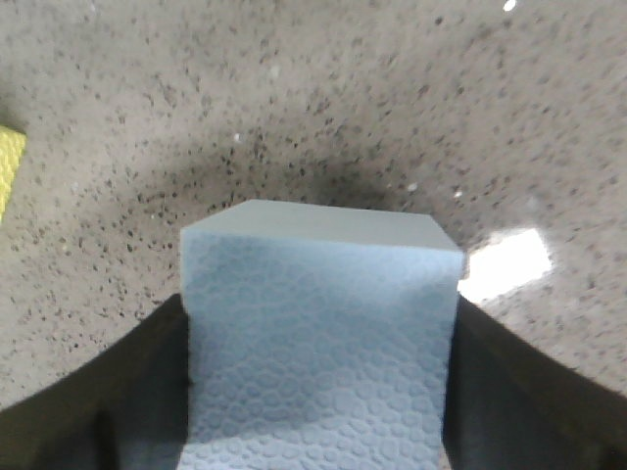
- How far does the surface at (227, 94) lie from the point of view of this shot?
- approximately 7.5 in
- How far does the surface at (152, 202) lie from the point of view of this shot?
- approximately 7.7 in
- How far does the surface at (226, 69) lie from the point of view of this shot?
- approximately 7.4 in
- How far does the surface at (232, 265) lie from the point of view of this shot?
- approximately 3.8 in
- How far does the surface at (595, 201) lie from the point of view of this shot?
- approximately 7.1 in
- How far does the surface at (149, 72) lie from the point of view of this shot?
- approximately 7.5 in
